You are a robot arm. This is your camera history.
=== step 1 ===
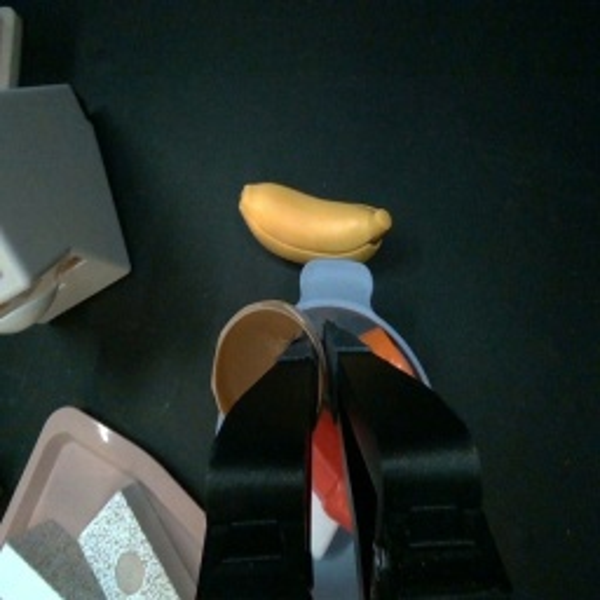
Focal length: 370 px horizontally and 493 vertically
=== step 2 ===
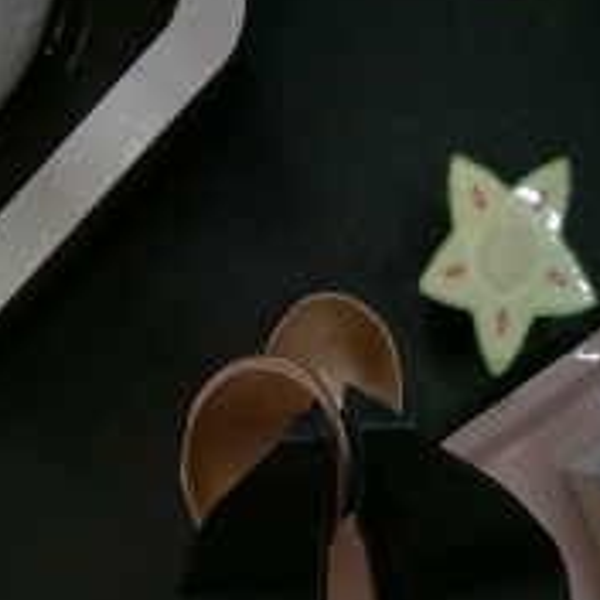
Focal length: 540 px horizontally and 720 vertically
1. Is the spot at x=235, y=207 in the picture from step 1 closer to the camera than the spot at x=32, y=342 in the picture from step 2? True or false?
false
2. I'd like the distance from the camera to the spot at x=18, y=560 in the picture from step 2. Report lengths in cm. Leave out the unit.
20.0
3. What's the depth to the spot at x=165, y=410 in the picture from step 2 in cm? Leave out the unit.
19.8
